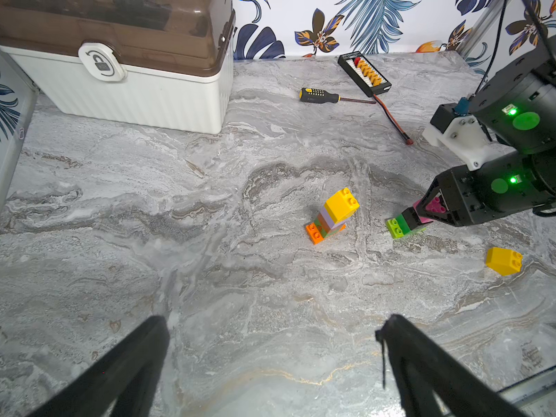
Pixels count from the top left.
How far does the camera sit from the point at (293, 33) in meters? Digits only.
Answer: 0.591
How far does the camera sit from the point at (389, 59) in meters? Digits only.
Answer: 0.649
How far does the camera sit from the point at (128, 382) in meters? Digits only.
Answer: 0.075
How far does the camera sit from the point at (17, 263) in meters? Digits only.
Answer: 0.328
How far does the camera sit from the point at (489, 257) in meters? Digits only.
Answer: 0.407
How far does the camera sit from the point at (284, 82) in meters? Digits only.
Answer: 0.555
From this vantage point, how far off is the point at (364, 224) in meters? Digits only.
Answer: 0.413
